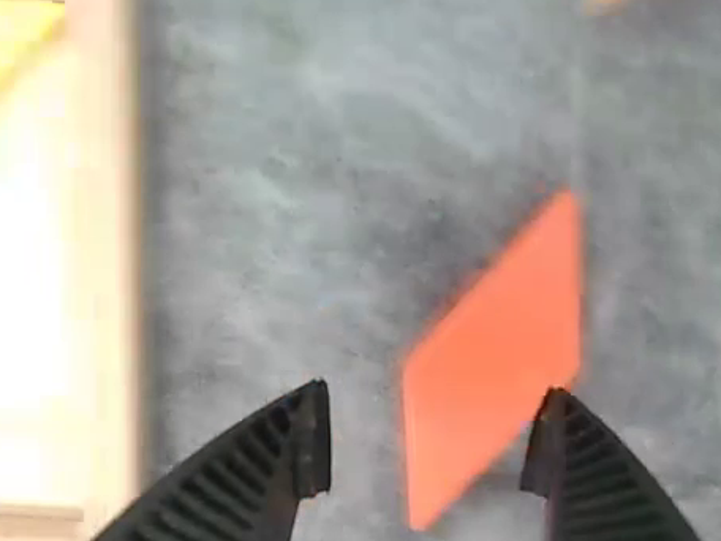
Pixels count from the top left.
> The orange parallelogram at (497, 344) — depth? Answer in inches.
The orange parallelogram at (497, 344) has a depth from the camera of 5.6 in.
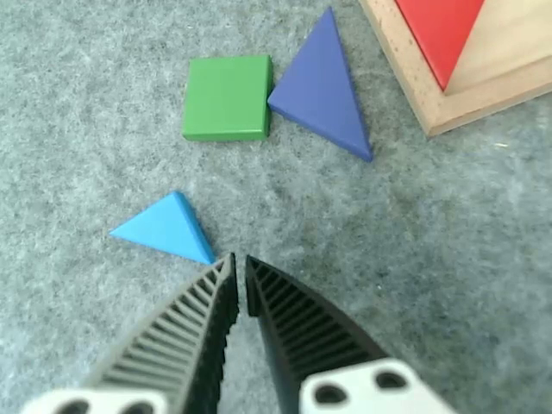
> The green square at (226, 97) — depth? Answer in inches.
The green square at (226, 97) has a depth from the camera of 6.3 in.
